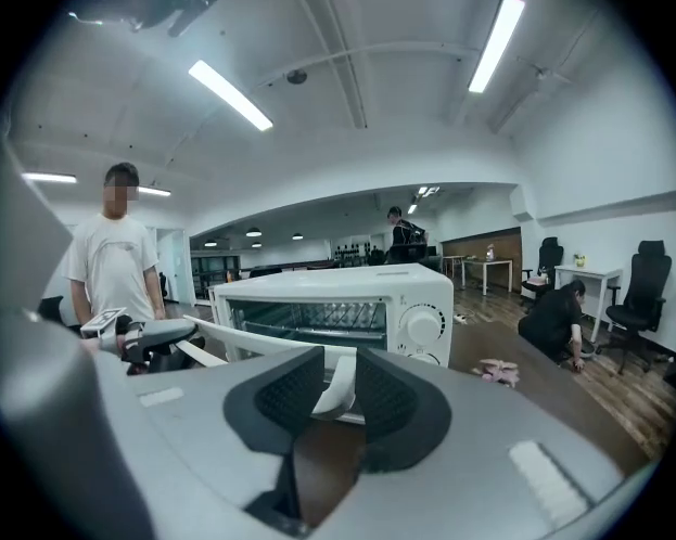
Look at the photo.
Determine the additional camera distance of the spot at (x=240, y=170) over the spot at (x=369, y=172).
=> approx. 1.6 feet
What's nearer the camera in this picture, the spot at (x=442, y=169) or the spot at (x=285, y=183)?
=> the spot at (x=442, y=169)
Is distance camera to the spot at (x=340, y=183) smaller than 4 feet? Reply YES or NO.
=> NO
